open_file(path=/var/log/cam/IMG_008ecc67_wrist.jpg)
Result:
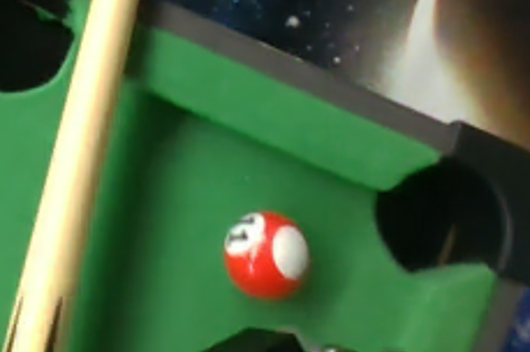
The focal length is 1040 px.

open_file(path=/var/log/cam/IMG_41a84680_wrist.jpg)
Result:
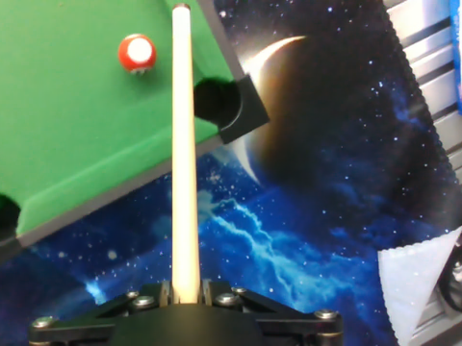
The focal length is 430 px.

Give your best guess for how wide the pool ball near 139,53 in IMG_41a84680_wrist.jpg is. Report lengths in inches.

1.0 inches.

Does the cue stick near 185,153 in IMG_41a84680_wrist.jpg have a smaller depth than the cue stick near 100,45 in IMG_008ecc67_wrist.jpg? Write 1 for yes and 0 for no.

1

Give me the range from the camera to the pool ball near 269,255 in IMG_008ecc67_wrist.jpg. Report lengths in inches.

11.9 inches.

